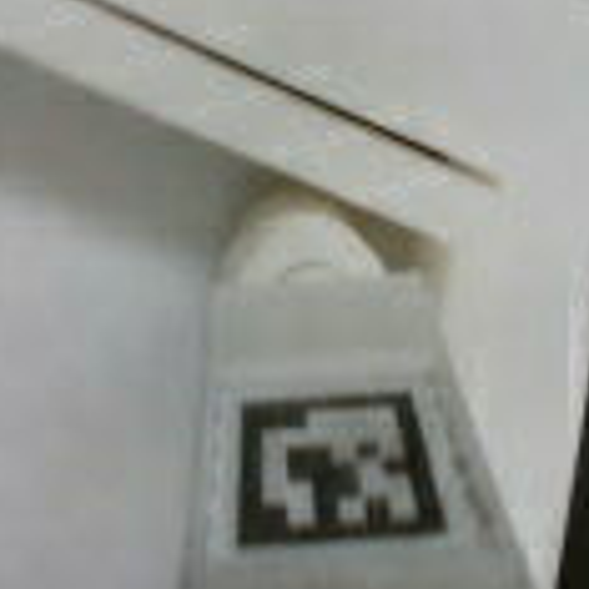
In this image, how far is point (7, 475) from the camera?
15.0 centimetres

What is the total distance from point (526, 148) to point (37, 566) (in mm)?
99

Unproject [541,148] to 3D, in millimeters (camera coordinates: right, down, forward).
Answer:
(40, -13, 130)

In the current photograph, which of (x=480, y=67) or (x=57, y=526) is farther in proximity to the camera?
(x=57, y=526)

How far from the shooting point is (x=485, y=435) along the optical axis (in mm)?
134

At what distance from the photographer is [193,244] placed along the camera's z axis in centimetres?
15.0

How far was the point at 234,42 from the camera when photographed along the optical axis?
0.402 feet

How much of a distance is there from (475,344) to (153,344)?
0.060m

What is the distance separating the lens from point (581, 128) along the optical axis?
0.131 metres

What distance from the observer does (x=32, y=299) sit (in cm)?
14.7

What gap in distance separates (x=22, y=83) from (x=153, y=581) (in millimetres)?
58

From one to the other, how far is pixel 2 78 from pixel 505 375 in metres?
0.093

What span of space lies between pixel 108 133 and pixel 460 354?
67 millimetres

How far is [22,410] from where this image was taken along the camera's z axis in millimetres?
149

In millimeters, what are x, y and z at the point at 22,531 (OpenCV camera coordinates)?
(-52, 25, 151)

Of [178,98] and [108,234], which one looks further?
[108,234]

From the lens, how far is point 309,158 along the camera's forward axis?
126 millimetres

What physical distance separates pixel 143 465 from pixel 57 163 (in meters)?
0.036

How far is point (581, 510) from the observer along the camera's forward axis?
167 mm

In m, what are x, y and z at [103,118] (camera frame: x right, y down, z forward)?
(-0.035, -0.018, 0.146)
